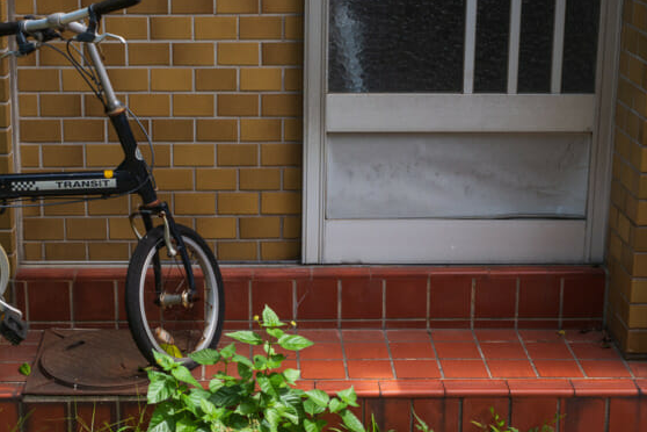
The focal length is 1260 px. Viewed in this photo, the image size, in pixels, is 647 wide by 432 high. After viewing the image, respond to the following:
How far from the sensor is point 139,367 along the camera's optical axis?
4731mm

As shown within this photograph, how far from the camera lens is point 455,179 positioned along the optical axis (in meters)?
5.28

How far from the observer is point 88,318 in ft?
17.0

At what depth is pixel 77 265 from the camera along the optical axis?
522 cm

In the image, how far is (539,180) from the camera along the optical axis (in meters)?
5.29

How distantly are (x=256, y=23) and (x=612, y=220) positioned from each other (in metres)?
1.66

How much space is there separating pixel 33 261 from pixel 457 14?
203cm

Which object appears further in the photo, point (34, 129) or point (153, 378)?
point (34, 129)

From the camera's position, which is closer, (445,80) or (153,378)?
(153,378)

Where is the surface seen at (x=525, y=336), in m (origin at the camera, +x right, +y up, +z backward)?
(0.83, -0.49, -5.20)

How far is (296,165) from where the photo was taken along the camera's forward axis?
5206mm

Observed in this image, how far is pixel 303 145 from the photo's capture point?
516cm

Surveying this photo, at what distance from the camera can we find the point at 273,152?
517 centimetres

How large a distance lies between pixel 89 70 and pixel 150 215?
0.65m

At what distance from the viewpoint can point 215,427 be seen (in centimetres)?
412

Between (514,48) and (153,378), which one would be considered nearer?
(153,378)

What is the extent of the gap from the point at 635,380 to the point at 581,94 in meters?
1.18

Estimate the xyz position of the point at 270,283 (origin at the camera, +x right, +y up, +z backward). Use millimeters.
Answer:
(-219, -280, -5192)

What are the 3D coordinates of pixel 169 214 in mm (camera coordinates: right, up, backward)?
(-580, 7, -4717)

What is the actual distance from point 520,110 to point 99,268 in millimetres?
1856

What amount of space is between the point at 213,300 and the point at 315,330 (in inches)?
21.7
